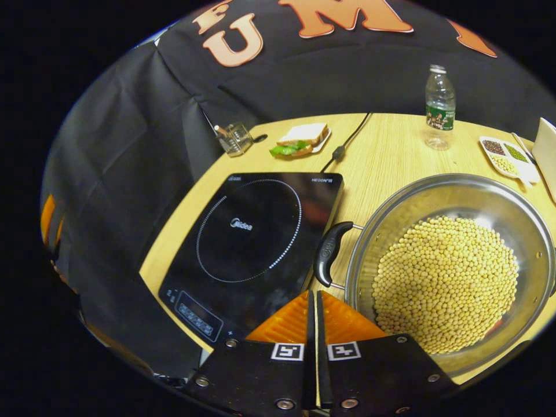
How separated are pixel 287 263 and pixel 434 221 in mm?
210

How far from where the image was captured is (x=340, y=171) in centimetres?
35.3

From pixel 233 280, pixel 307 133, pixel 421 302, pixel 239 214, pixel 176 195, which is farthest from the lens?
pixel 176 195

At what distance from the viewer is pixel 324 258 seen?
0.604 ft

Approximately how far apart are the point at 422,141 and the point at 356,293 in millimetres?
425

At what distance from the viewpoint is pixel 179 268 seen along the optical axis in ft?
0.92

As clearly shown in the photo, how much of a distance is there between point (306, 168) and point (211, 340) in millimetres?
407

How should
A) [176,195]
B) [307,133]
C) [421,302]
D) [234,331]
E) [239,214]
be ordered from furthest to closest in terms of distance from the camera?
[176,195], [307,133], [239,214], [234,331], [421,302]

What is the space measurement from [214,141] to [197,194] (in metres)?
0.48

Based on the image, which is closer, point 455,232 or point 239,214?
point 455,232

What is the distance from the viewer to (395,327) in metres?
0.13

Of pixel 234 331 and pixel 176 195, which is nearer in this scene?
pixel 234 331

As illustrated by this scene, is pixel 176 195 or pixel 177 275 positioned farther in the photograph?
pixel 176 195

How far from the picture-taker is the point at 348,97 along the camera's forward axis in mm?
503

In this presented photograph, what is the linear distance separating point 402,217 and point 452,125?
289 mm

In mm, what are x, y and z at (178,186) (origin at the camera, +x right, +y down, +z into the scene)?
(-488, -122, 800)

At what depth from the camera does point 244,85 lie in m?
0.59

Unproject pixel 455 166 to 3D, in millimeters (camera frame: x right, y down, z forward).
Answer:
(344, -102, 231)

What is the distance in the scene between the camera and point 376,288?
17.2 cm

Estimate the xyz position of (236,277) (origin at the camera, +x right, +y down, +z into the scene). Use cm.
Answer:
(-5.8, 10.1, 22.4)

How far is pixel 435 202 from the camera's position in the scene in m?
0.18

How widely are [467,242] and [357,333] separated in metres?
0.22

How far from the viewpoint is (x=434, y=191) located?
17.0 centimetres
